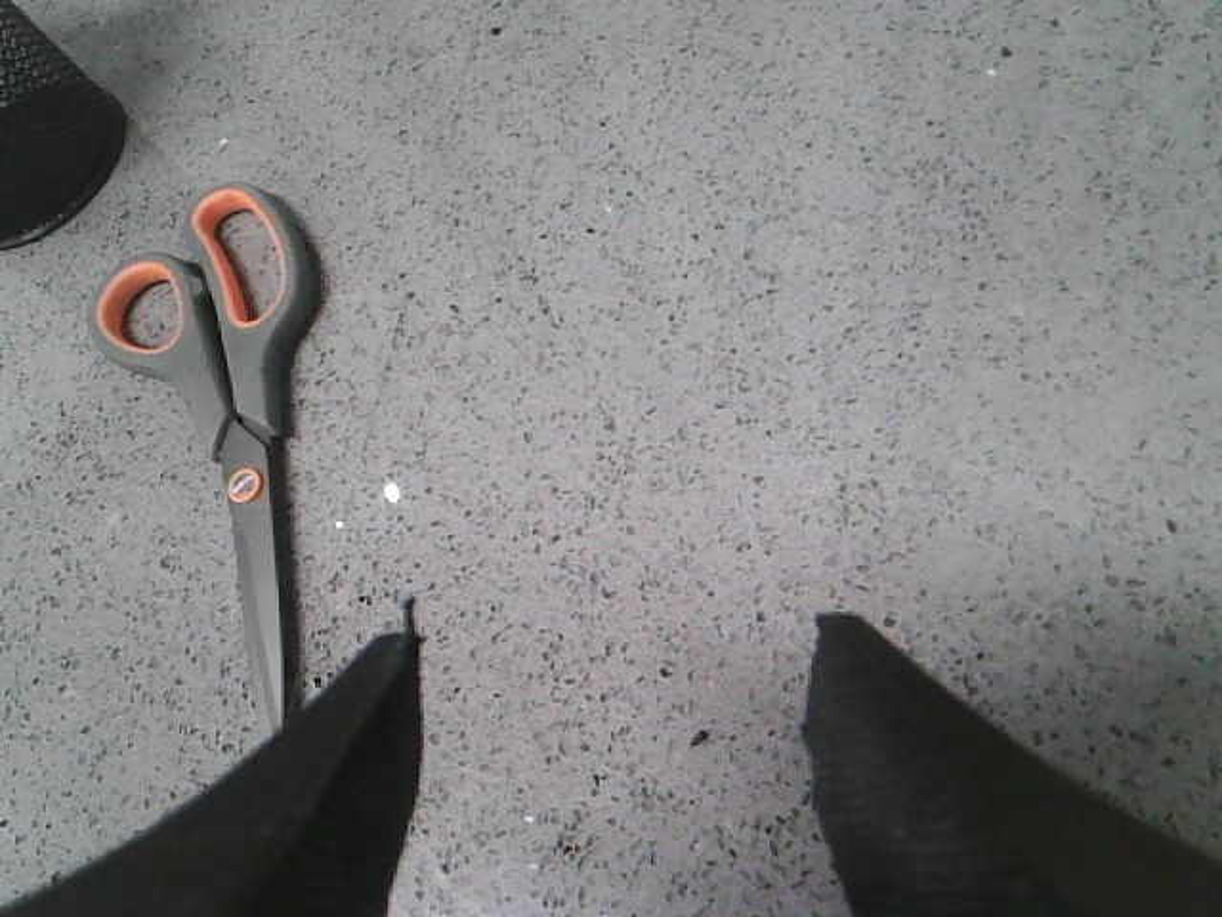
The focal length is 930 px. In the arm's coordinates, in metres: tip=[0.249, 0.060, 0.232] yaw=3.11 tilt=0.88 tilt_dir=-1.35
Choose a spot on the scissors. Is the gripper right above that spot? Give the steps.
Scissors: at (226, 358)
Where the gripper would land: (769, 797)
Error right in the picture ≈ -0.159 m
Error up in the picture ≈ 0.141 m
Picture right, in the arm's axes = (cos(yaw), sin(yaw)) = (cos(3.11), sin(3.11)) = (-1.000, 0.032)
Picture up, in the arm's axes = (-sin(yaw), cos(yaw)) = (-0.032, -1.000)
Move = error right * picture right + error up * picture up = -0.159 * (-1.000, 0.032) + 0.141 * (-0.032, -1.000) = (0.154, -0.146) m
Target = tip + move = (0.249, 0.060) + (0.154, -0.146) = (0.403, -0.086) m
Distance to move = sqrt(0.154^2 + (-0.146)^2) = 0.212 m
Lined up (within 0.02 m)? 0.212 >= 0.02, so no
